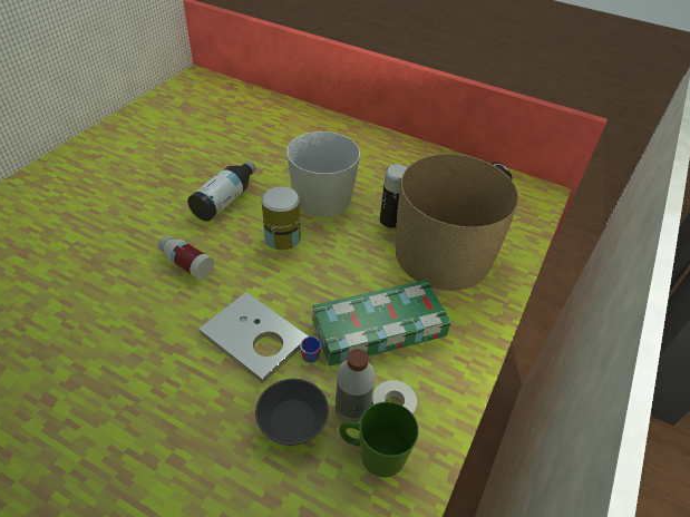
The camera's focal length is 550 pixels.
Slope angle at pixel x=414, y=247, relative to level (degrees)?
87 degrees.
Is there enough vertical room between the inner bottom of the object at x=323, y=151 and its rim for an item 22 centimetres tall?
No.
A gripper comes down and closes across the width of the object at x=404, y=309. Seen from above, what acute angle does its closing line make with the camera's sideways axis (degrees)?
69 degrees.
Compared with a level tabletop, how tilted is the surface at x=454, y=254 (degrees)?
88 degrees.
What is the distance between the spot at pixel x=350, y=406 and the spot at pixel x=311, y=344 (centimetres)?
16 centimetres.
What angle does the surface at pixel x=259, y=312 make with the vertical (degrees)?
90 degrees.
